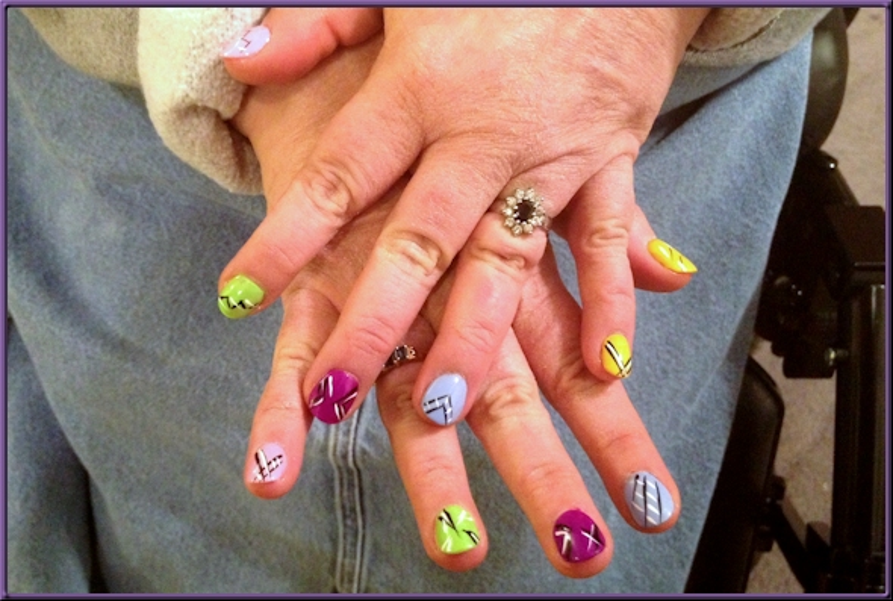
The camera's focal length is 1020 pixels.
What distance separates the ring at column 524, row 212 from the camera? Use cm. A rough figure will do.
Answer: 31 centimetres
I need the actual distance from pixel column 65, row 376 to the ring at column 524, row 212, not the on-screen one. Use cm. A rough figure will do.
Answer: 21 centimetres
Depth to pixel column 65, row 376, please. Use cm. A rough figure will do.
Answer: 41 centimetres
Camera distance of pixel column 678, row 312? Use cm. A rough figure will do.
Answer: 40 centimetres
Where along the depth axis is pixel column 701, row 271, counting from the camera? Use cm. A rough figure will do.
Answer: 40 centimetres
